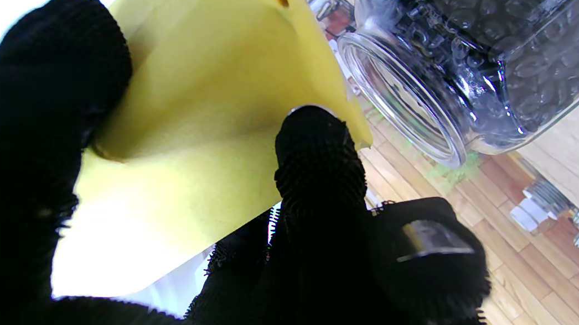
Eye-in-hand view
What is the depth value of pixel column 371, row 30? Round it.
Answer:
15 cm, roughly.
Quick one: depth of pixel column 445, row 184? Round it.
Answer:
Depth: 55 cm.
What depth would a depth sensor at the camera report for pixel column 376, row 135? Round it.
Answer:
Approximately 62 cm.
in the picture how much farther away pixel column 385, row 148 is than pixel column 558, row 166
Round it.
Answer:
Around 25 cm deeper.
